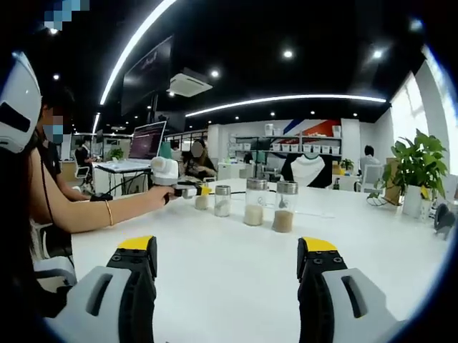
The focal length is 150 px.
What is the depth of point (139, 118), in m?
4.58
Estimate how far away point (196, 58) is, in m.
2.31
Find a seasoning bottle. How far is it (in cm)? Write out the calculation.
Pixel: (256, 187)
Edges: (246, 201), (265, 203)
Apparent span = √((265 - 246)² + (203 - 201)²) = 19 px
Real span ≈ 5.0 cm
Depth = focal length × real span / apparent span = 150 × 5.0 / 19 = 39.5 cm
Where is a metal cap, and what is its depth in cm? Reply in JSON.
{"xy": [285, 187], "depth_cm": 33.0}
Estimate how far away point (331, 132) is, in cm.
397.4
